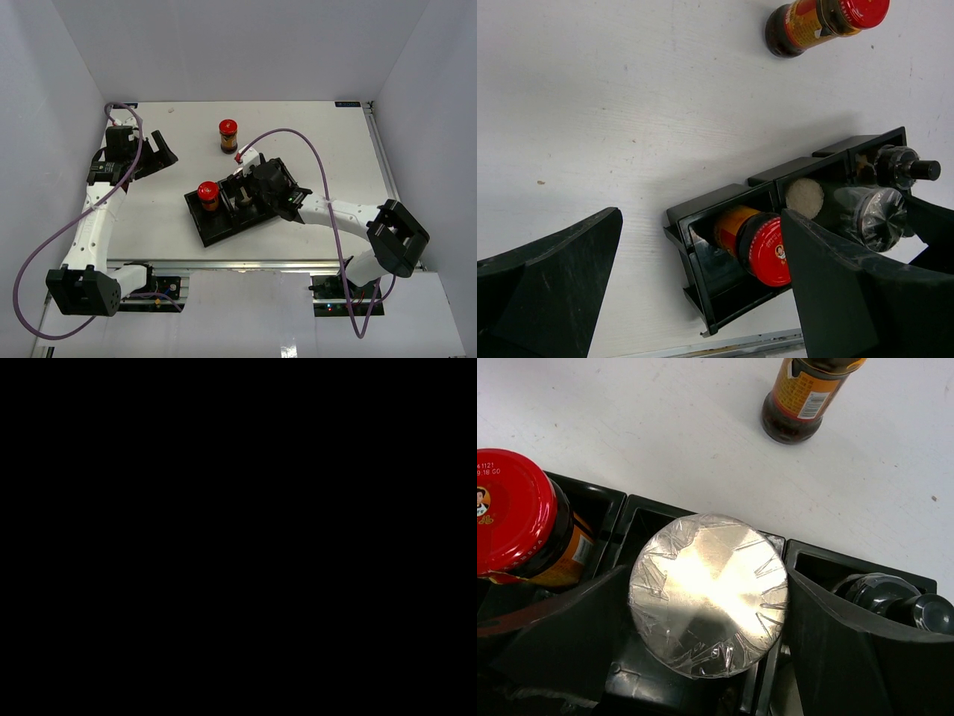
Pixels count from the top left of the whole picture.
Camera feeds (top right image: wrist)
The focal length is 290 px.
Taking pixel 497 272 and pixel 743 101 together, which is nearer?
pixel 497 272

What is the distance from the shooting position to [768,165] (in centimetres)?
42.0

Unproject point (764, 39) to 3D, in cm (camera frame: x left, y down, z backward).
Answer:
(-7.5, -19.2, -39.4)

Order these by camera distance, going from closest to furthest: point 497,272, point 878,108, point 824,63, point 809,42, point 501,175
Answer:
point 497,272, point 501,175, point 809,42, point 824,63, point 878,108

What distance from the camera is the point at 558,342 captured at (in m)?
0.092

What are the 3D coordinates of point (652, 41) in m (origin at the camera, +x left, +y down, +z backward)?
(0.066, -0.161, -0.333)

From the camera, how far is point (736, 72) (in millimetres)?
382

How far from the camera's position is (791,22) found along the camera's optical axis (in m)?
0.345

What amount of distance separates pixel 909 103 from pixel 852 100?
15.1 cm

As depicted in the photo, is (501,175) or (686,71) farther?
(686,71)

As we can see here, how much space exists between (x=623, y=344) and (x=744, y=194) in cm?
24.1

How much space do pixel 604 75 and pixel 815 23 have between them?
23.8cm

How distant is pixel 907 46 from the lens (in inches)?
20.43

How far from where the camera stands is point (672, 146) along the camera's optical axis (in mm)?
357

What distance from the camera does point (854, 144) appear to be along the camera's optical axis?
39.6 centimetres

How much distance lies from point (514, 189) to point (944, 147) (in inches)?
29.73

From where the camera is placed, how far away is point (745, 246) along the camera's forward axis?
270 millimetres

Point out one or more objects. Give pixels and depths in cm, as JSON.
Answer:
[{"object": "round silver-lidded jar", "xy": [879, 218], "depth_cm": 29.6}, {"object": "black three-compartment plastic tray", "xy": [700, 298], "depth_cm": 30.9}, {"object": "black-capped shakers", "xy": [902, 166], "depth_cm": 36.7}]
